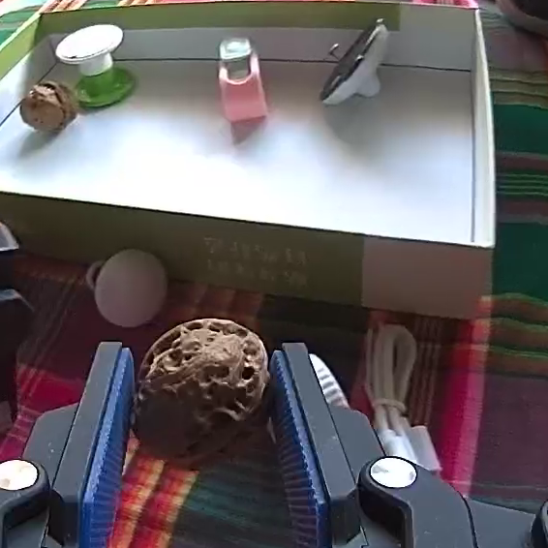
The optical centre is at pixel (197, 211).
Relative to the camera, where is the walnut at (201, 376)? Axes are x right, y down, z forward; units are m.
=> (0.001, 0.030, 0.106)
